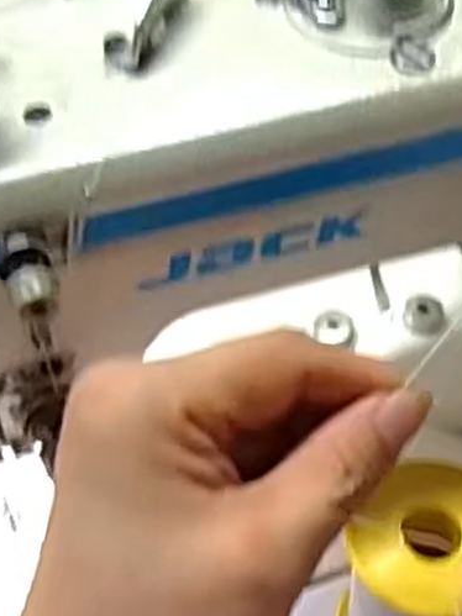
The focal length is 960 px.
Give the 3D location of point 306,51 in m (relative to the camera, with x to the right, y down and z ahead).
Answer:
(0.023, -0.079, 0.294)

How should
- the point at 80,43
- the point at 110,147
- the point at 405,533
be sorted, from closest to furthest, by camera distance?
the point at 110,147, the point at 80,43, the point at 405,533

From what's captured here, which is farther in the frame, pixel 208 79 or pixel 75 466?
pixel 208 79

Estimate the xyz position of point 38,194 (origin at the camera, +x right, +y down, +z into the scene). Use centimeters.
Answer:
(-5.3, -3.1, 26.7)

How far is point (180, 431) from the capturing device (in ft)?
0.714

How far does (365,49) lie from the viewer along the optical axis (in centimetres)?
29.1

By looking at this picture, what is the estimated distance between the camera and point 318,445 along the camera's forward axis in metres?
0.233

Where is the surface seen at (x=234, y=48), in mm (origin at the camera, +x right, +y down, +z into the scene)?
(1, -80, 297)

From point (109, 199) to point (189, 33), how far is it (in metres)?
0.070

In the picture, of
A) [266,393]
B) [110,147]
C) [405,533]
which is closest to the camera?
[266,393]

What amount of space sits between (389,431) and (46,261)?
0.355ft

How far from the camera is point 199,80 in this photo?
28.8 centimetres

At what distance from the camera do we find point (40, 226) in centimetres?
27.8

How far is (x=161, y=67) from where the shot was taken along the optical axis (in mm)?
293

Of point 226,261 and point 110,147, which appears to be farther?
point 226,261

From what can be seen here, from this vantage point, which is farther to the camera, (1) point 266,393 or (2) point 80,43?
(2) point 80,43

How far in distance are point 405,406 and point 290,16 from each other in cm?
13.5

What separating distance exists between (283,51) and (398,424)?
0.124 meters

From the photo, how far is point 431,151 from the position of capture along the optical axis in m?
0.301

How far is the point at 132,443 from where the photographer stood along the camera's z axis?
215 millimetres

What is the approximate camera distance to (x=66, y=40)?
11.94 inches

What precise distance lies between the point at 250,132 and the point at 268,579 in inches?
5.09

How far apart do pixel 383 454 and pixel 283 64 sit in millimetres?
125
